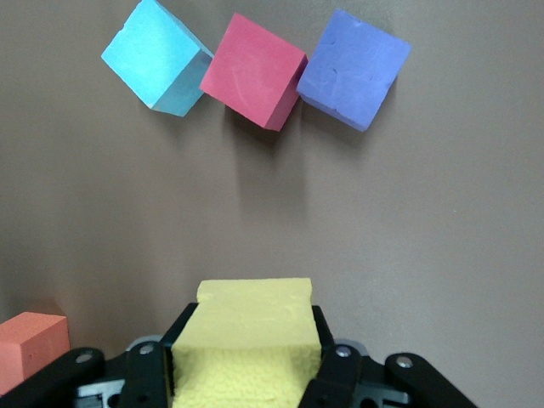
**Question:** Estimate the camera's range to the yellow cube seen at column 248, row 327. (in cm) Number only.
**Answer:** 13.9

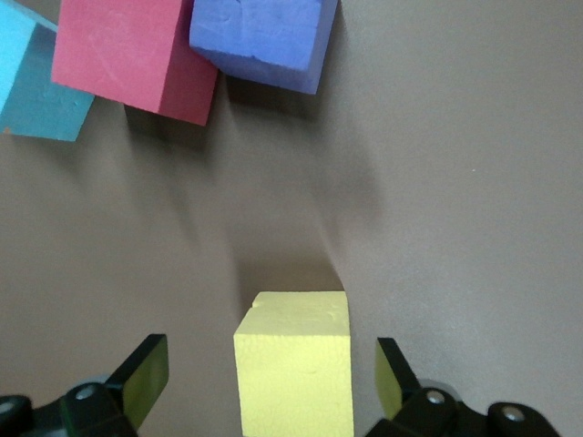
**Question:** Estimate the camera's range to the yellow foam cube seen at column 296, row 360. (in cm) Number only.
**Answer:** 17.2

